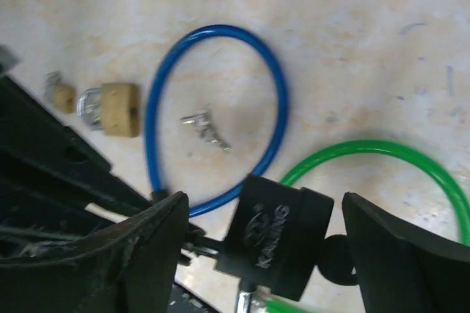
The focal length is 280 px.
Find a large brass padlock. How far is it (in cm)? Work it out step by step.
Pixel: (108, 114)
Edges: (108, 83), (108, 134)
Span in pixels = 134 - 83 = 51 px
Real span: about 6.4 cm
Distance from the camera = focal length * real span / span in pixels = 280 * 6.4 / 51 = 35.1 cm
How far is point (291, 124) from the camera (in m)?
0.284
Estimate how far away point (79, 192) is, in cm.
13.0
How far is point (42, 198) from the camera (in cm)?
11.7
